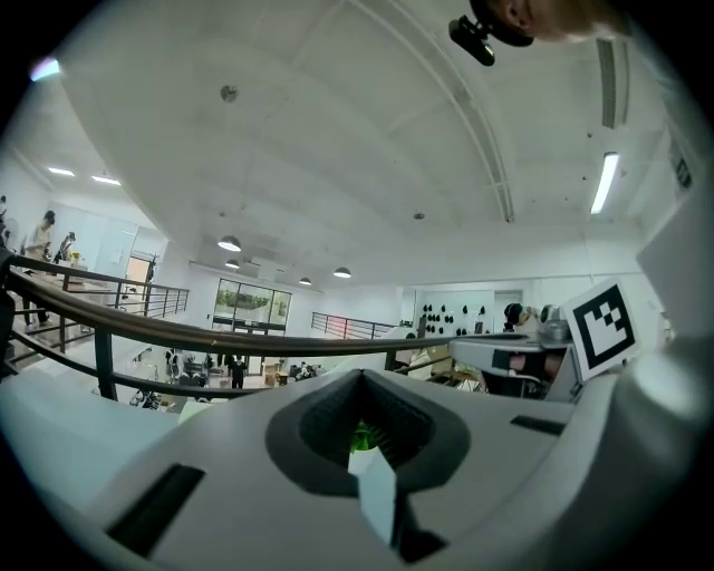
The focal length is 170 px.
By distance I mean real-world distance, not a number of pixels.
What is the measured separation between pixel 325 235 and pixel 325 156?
266.8 centimetres

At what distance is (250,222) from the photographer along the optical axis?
429.6 cm

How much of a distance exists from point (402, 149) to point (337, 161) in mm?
1099

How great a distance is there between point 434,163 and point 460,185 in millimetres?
702

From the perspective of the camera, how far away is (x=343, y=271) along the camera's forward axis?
15.263 feet

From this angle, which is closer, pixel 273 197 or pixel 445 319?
pixel 273 197

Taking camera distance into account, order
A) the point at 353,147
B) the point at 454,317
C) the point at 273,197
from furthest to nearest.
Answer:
1. the point at 454,317
2. the point at 273,197
3. the point at 353,147

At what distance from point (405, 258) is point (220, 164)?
16.196 ft

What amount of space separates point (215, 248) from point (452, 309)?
862.1 centimetres

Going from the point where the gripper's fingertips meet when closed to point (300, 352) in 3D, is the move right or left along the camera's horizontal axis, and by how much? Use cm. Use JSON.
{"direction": "left", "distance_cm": 23.5}

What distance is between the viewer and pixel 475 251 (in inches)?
127.73

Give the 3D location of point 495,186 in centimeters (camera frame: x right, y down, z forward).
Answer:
(223.6, -160.0, 200.4)

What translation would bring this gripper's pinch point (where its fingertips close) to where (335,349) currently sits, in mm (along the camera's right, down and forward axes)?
(-105, 239, 633)

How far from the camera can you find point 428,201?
3094 millimetres

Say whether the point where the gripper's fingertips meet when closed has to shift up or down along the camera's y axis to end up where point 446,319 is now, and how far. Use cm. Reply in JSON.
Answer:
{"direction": "down", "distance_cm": 104.0}

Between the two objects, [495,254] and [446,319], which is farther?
[446,319]

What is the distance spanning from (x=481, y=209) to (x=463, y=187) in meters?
0.769

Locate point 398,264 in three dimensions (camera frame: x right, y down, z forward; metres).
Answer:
(1.229, -0.621, 4.763)

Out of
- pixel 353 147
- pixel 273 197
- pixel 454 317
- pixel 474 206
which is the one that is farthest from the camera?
pixel 454 317

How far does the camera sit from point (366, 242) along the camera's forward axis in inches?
203.60

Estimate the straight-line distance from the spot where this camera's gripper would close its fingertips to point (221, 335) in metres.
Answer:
0.590

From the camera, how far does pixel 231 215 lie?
155.73 inches

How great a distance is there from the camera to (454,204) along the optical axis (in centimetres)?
299.3

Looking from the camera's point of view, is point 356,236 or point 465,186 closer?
point 465,186

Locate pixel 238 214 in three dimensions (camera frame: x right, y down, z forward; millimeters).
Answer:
(-3305, -2010, 3941)

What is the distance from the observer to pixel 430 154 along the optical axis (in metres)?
2.051

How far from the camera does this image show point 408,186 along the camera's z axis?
2.831 m
